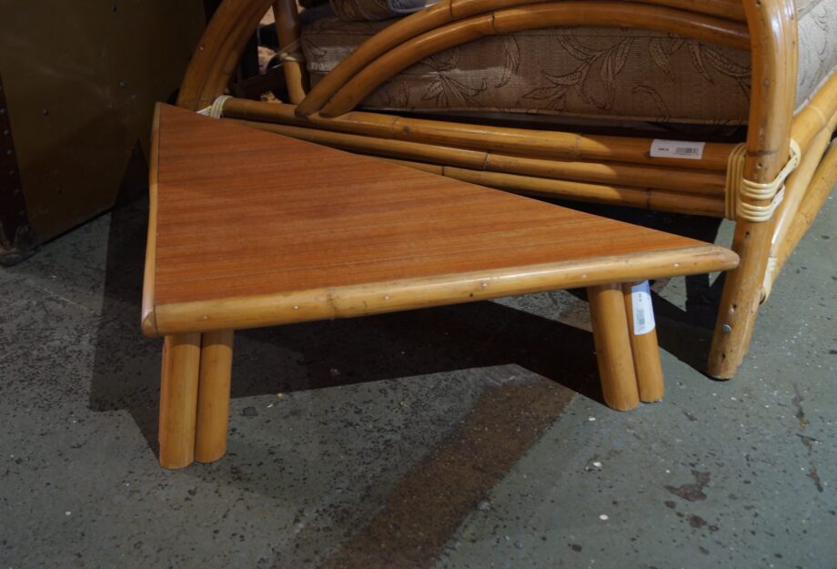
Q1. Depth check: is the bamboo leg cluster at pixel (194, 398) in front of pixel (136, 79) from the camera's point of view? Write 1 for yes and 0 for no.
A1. 1

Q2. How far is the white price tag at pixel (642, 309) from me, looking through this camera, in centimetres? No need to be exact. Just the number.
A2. 180

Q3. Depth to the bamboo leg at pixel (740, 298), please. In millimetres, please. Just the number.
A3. 1820

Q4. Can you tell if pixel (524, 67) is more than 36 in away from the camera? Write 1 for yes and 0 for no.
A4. 1

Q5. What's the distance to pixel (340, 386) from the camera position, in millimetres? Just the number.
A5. 1909

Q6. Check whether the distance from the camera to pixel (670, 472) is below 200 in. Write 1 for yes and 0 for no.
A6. 1

